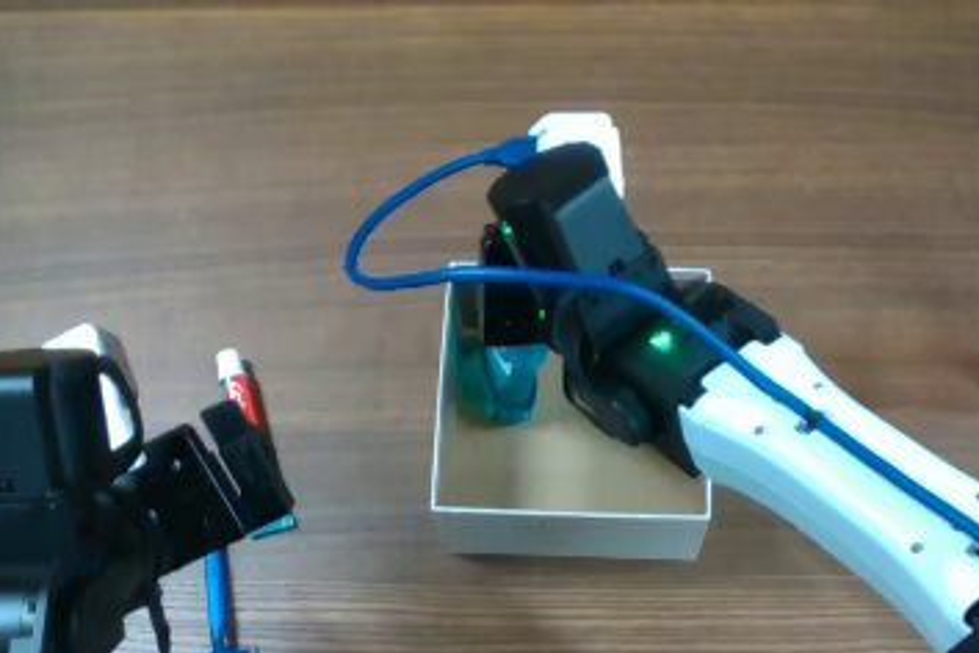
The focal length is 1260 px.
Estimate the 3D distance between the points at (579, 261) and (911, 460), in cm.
19.0
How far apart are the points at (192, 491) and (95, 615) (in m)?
0.146
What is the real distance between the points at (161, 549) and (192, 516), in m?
0.034
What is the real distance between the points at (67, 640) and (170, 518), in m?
0.154
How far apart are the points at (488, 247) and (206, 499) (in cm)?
21.4
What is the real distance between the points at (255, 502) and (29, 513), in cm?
15.5
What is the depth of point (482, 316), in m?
0.739
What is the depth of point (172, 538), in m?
0.626
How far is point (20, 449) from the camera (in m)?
0.508
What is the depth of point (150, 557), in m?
0.598
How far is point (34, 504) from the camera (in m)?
0.514
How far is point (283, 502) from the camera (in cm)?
65.8
